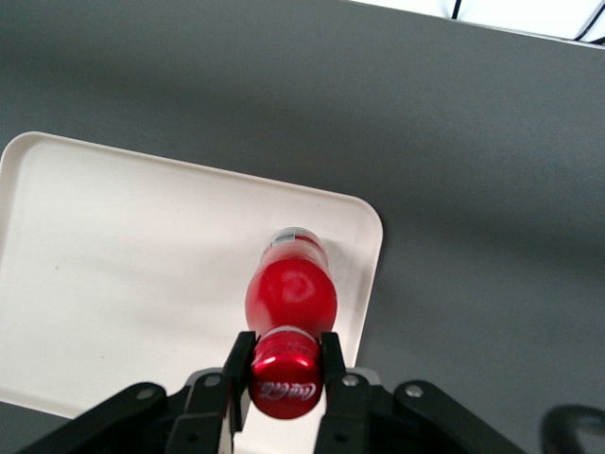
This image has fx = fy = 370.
Prompt: What's the z-distance of the red cap from the camera? (Unit: mm) Answer in a sentence.
Response: The estimated depth of the red cap from the camera is 121 mm.

Prompt: Roughly how far is the point at (412, 232) from the point at (251, 176) in the actual scene? (Unit: mm) Answer in a sentence.
Response: The distance of the point at (412, 232) from the point at (251, 176) is about 163 mm.

Prompt: Hey, which is nearer the camera, the point at (491, 166) or the bottle? Answer in a sentence.
Response: Between the point at (491, 166) and the bottle, the lens is nearest to the bottle.

Prompt: If I'm looking through this camera, how far away is the point at (537, 341)? (Unit: mm) Answer in a sentence.
Response: As far as I can tell, the point at (537, 341) is 341 mm from the camera.

Prompt: Need depth of the tray floor at pixel (132, 265) from the camera. (Unit: mm) Answer in a sentence.
Response: Relative to the camera, the tray floor at pixel (132, 265) sits at a depth of 359 mm.

